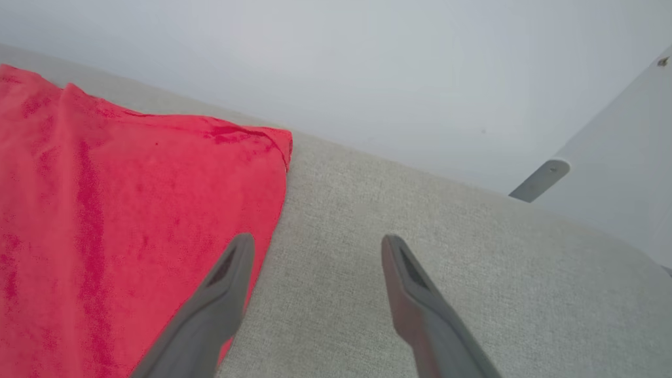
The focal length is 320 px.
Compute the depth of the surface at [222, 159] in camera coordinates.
291 millimetres, roughly.
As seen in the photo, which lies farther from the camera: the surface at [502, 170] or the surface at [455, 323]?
The surface at [502, 170] is farther.
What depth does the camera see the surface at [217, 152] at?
Its depth is about 294 millimetres.
